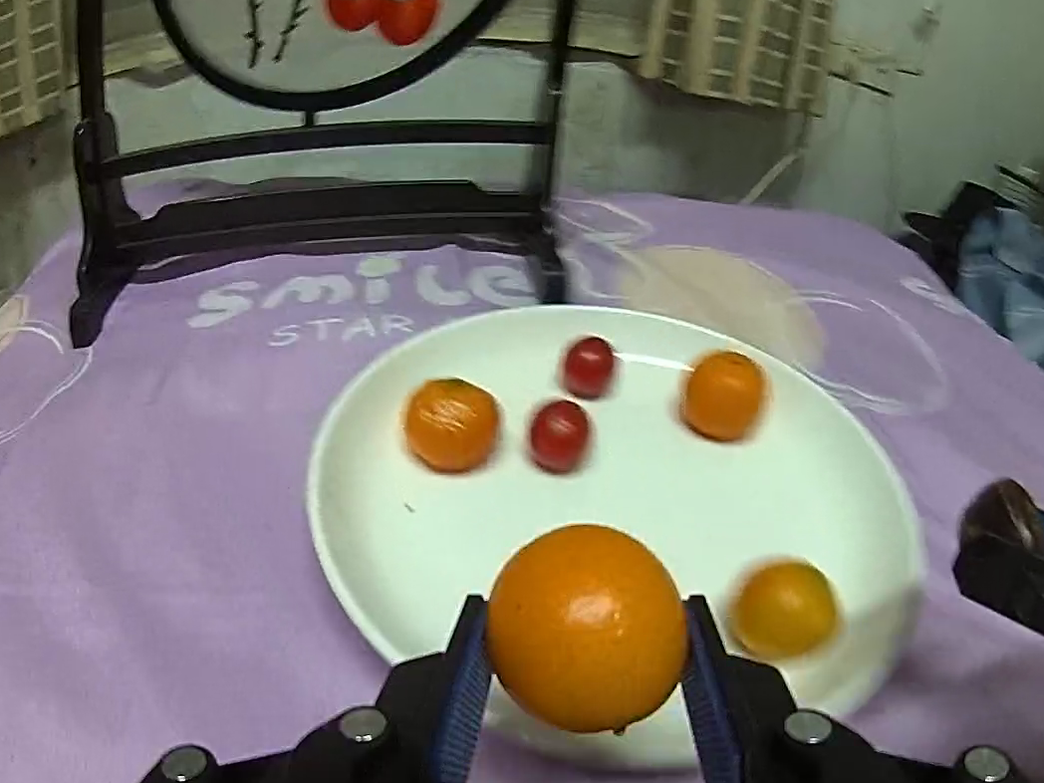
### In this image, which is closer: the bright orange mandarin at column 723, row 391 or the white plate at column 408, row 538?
The white plate sits closer.

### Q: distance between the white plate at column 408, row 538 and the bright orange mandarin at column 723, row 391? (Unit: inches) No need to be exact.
approx 6 inches

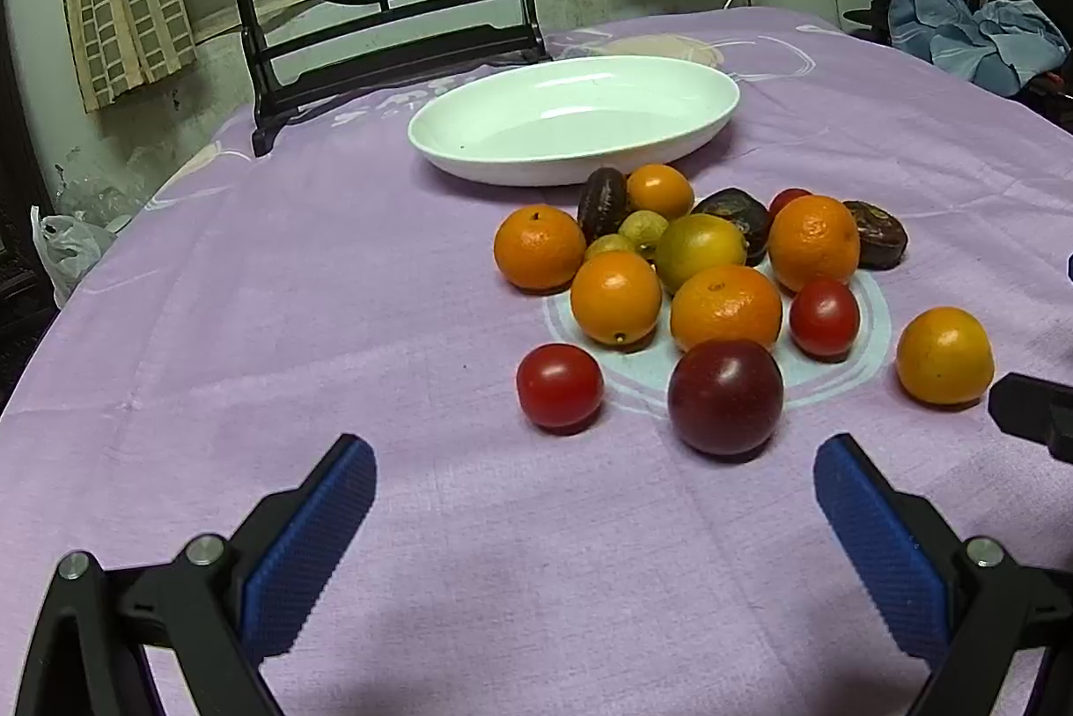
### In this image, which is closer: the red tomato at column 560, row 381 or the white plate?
The red tomato sits closer.

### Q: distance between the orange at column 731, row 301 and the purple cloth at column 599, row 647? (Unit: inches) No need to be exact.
approx 5 inches

